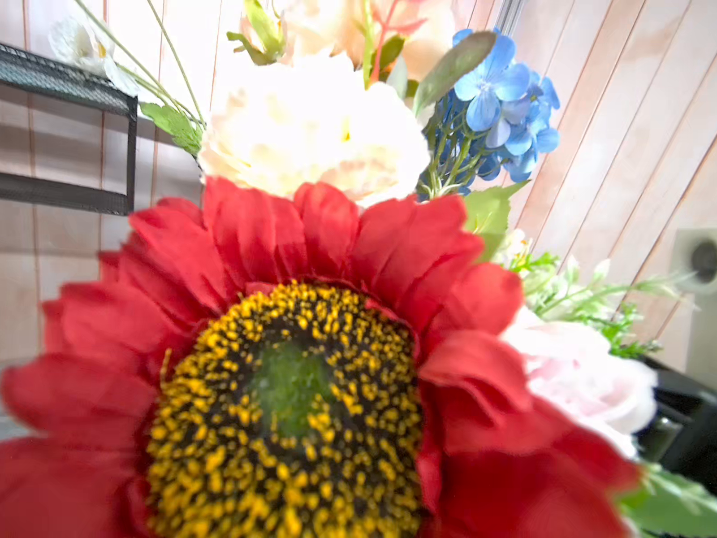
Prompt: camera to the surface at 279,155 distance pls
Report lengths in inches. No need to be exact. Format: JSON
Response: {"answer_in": 4}

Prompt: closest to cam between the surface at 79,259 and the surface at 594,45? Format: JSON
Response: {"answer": "surface at 79,259"}

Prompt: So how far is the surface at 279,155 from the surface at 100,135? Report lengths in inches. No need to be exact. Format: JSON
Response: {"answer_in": 19}

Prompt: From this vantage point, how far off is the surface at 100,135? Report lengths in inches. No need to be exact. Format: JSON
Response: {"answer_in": 16}

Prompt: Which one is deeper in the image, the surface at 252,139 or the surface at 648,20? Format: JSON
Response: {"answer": "surface at 648,20"}

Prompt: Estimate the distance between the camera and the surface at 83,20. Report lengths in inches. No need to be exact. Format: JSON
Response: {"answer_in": 14}

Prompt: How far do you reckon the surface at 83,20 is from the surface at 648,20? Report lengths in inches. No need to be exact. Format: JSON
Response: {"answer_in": 35}

